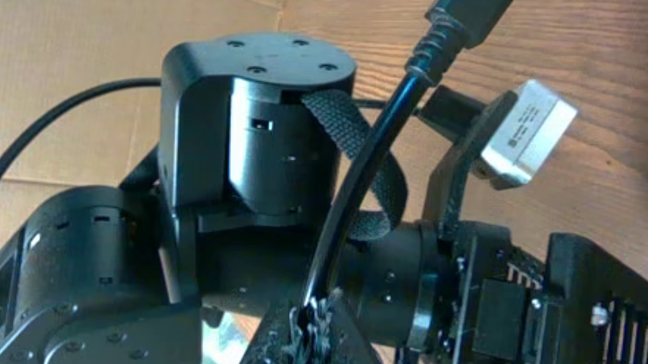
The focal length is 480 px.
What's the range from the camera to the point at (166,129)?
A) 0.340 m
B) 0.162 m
B
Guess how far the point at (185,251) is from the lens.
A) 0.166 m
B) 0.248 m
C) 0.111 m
A
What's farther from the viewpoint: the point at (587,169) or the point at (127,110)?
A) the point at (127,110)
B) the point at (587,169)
A
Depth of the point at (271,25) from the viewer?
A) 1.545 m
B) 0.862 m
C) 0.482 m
B
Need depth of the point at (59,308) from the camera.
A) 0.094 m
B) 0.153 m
B
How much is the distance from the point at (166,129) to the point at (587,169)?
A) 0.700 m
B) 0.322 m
B
